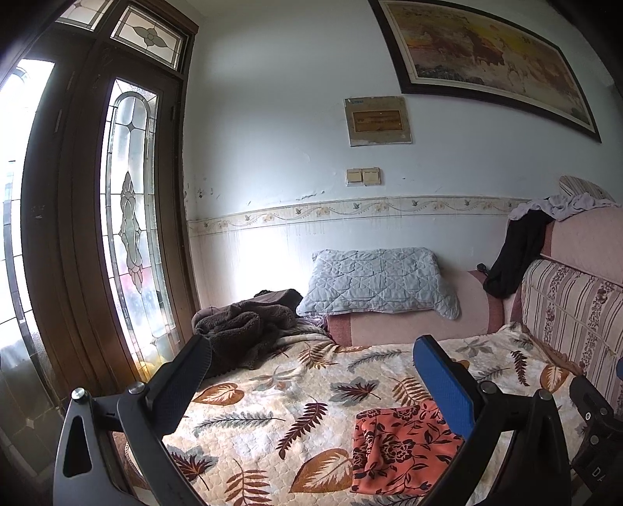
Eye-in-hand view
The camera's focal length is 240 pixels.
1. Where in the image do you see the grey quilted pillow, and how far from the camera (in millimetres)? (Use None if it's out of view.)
(378, 280), 906 mm
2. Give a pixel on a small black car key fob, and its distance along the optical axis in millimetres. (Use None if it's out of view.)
None
